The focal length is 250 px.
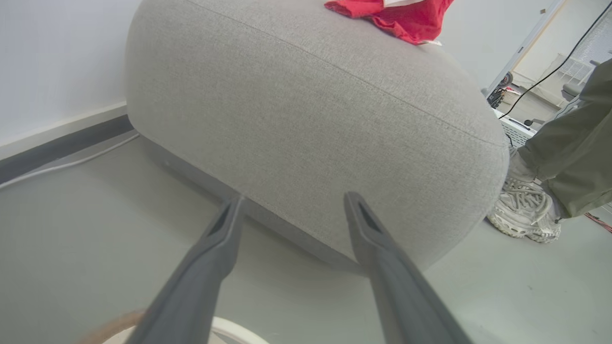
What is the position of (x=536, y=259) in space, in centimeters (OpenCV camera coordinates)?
(68.6, 25.9, 71.2)

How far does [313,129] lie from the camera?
0.283m

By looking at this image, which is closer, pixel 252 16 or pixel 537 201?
pixel 252 16

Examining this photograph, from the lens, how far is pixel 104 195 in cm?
42.1

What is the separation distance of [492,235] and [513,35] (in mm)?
1117

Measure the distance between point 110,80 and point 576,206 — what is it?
121.2 centimetres

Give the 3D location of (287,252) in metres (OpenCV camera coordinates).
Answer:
(-0.036, 0.156, 0.477)

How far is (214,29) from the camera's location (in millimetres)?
288

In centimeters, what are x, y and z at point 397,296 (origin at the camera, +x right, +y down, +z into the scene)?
(2.4, 3.3, 6.4)

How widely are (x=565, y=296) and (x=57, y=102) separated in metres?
1.242

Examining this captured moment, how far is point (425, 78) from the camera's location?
0.944 ft

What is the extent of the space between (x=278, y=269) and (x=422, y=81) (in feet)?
1.216

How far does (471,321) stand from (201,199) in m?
0.595

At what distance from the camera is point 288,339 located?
0.362m

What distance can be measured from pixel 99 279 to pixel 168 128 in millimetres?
234

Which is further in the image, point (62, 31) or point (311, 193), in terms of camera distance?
point (62, 31)

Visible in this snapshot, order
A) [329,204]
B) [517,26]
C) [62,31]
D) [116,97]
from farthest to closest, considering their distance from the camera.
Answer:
1. [517,26]
2. [116,97]
3. [62,31]
4. [329,204]

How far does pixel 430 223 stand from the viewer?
0.284 m

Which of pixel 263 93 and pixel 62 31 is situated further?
pixel 62 31

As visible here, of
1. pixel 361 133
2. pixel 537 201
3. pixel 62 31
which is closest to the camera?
pixel 361 133

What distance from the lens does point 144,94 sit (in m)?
0.343

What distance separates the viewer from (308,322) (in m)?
0.393

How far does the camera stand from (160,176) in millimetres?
499
